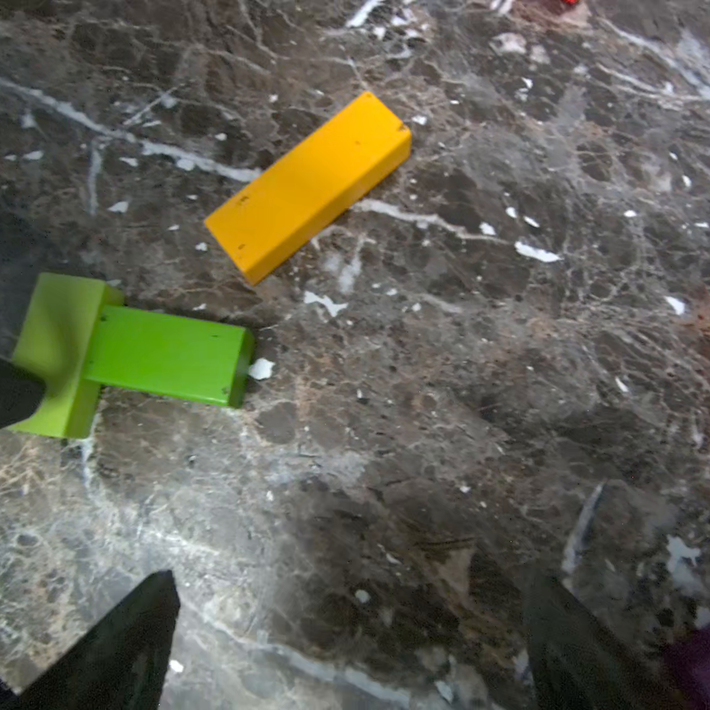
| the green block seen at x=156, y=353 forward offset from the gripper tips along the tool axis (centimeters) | 8 |
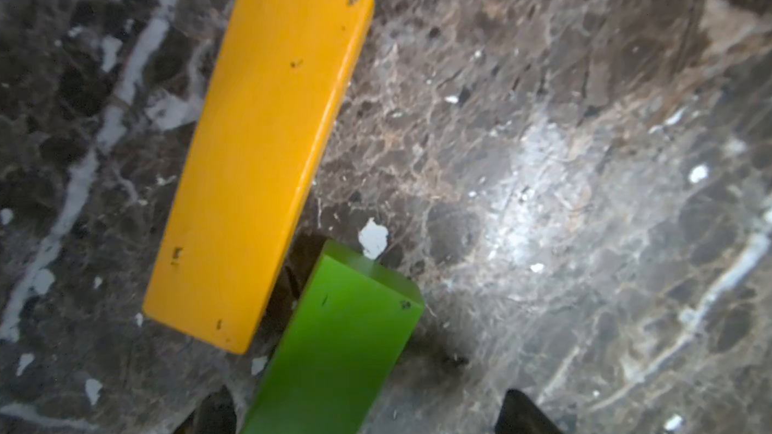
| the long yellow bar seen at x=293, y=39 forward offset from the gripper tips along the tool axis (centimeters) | 3 |
